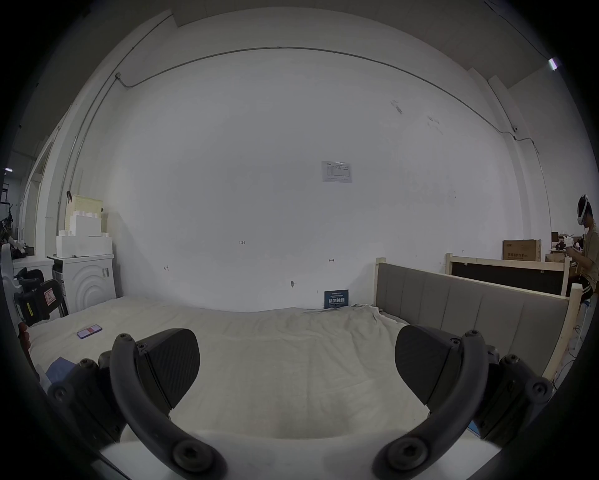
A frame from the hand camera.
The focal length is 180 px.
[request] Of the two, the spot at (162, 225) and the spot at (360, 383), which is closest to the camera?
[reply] The spot at (360, 383)
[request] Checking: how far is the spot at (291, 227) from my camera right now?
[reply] 46.8 inches
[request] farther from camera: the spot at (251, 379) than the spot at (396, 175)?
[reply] No
